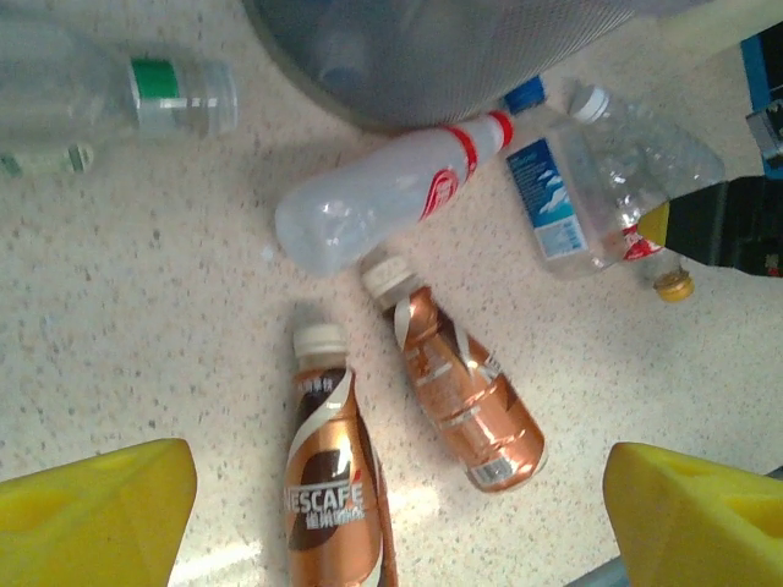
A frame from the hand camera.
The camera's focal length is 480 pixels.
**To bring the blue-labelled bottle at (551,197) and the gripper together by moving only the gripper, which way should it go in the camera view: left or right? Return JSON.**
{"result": "right"}

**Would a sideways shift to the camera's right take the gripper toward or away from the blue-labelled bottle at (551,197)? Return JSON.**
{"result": "toward"}

